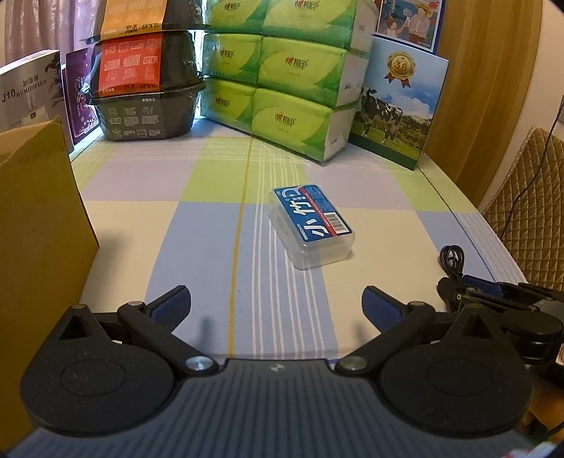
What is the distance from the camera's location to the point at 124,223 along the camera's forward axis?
0.774ft

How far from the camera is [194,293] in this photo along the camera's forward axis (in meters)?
0.192

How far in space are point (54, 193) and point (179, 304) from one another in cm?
12.2

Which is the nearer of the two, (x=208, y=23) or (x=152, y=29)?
(x=152, y=29)

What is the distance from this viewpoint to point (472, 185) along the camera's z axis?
2.236 ft

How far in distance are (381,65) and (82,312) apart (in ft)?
1.485

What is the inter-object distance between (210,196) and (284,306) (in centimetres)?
15.3

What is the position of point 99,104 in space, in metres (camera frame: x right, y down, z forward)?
(-0.273, -0.184, 0.306)

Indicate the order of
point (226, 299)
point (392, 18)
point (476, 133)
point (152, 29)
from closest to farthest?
point (226, 299) → point (152, 29) → point (392, 18) → point (476, 133)

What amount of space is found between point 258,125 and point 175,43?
0.185 metres

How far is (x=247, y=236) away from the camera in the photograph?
246mm

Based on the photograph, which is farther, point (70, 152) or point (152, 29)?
point (70, 152)

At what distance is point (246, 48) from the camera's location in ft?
1.078

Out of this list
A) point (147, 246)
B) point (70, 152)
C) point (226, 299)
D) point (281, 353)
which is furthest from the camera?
point (70, 152)

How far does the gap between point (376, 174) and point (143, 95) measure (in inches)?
14.28

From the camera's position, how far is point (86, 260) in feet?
0.593

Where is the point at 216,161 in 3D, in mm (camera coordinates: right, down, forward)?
(-82, -85, 345)

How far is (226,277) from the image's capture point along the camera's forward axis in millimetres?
208

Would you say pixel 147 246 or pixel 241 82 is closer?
pixel 147 246

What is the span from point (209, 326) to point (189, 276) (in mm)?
49

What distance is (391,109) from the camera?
36.7 cm

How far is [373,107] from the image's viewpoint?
0.383m

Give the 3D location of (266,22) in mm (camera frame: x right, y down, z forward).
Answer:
(-15, -282, 288)
